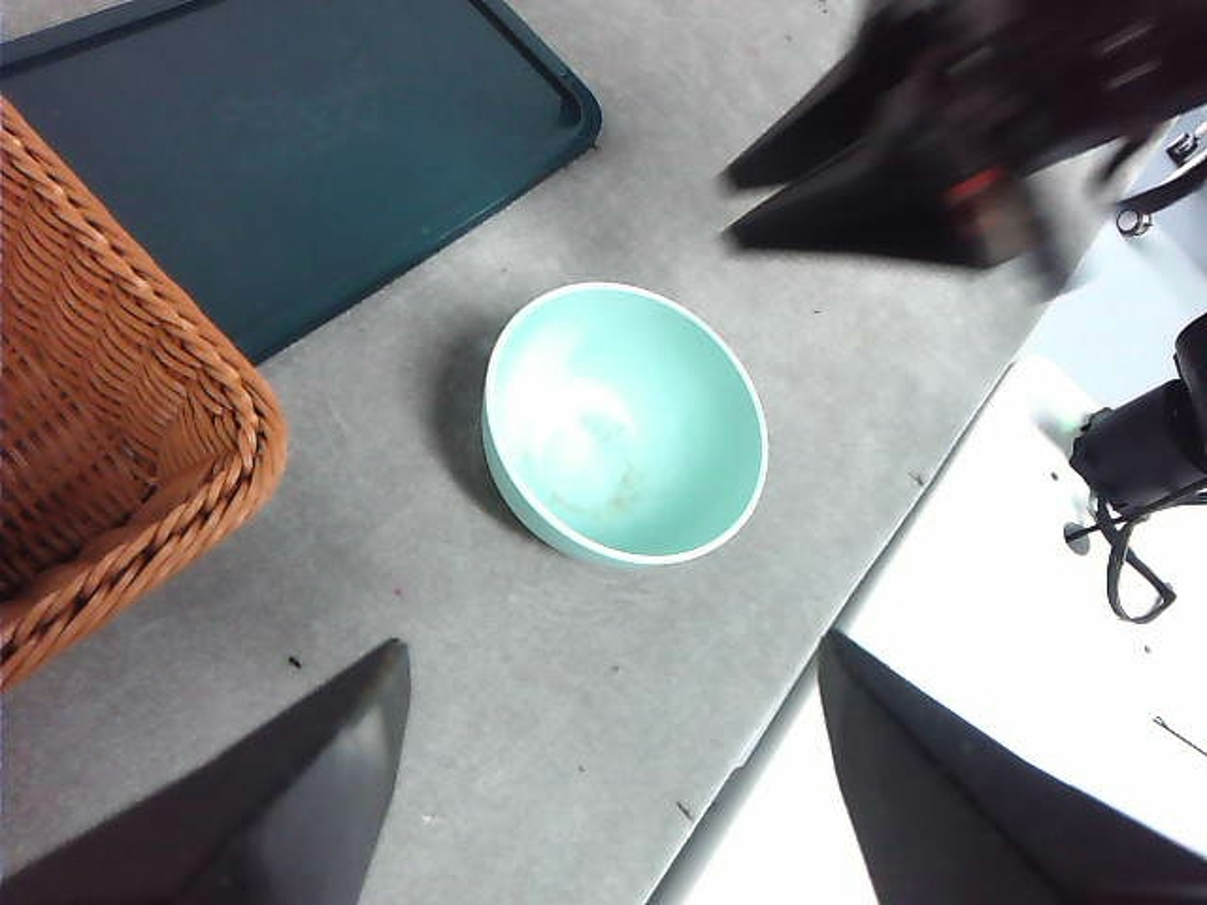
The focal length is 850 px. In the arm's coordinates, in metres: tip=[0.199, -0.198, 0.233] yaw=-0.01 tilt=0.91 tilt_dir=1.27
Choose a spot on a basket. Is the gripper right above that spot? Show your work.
Basket: at (140, 428)
Going straight down, the gripper lands at: (416, 814)
Gap right in the picture ≈ -0.109 m
Gap up in the picture ≈ 0.115 m
Picture right, in the arm's axes = (cos(yaw), sin(yaw)) = (cos(-0.01), sin(-0.01)) = (1.000, -0.010)
Picture up, in the arm's axes = (-sin(yaw), cos(yaw)) = (0.010, 1.000)
Move = gap right · picture right + gap up · picture up = -0.109 · (1.000, -0.010) + 0.115 · (0.010, 1.000) = (-0.108, 0.116) m
Goal = tip + move = (0.199, -0.198) + (-0.108, 0.116) = (0.091, -0.082) m
Distance to move = √((-0.108)² + 0.116²) = 0.158 m
Lined up (within 0.02 m)? 0.158 ≥ 0.02, so no
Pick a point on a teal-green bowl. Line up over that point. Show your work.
Teal-green bowl: at (623, 415)
Going straight down, the gripper lands at: (416, 814)
Gap right in the picture ≈ 0.076 m
Gap up in the picture ≈ 0.174 m
Picture right, in the arm's axes = (cos(yaw), sin(yaw)) = (cos(-0.01), sin(-0.01)) = (1.000, -0.010)
Picture up, in the arm's axes = (-sin(yaw), cos(yaw)) = (0.010, 1.000)
Move = gap right · picture right + gap up · picture up = 0.076 · (1.000, -0.010) + 0.174 · (0.010, 1.000) = (0.078, 0.173) m
Goal = tip + move = (0.199, -0.198) + (0.078, 0.173) = (0.277, -0.025) m
Distance to move = √(0.078² + 0.173²) = 0.190 m
Lined up before moving (within 0.02 m)? 0.190 ≥ 0.02, so no
